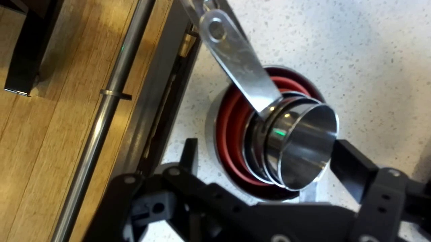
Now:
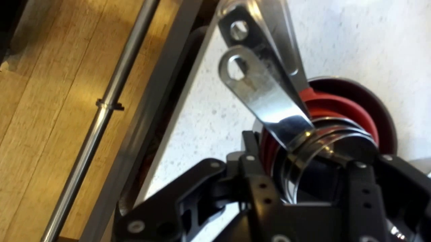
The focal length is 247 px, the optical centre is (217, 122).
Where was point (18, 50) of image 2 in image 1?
[46, 76]
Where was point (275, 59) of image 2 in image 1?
moved
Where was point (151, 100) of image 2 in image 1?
[157, 79]
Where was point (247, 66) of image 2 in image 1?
moved
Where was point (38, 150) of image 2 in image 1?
[68, 171]
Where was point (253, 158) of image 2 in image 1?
on the gripper
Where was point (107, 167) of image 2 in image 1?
hidden
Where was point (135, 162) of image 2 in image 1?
[143, 150]
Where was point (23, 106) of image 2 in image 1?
[52, 129]
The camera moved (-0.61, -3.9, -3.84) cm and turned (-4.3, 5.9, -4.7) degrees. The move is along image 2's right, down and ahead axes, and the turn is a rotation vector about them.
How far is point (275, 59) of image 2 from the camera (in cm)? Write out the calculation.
Match in image 1: it moved, so can't triangulate
Depth ≈ 11.4 cm
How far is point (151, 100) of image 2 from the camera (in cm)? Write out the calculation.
Match in image 1: (157, 79)
Lens distortion: small
Without the rotation = (157, 79) rotated by (4.3, -5.9, 4.7) degrees = (133, 52)
Disparity in y = 52 - 100 = -48 px
Pixels from centre = 52 - 122 = -70 px
Depth = (focal length · move down - pixels from centre · move ahead) / disparity = (247 · (-3.9) - (-70) · (-3.84)) / (-48) = (-963.3 - 268.8) / (-48) = -1232.1 / (-48) = 25.7 cm
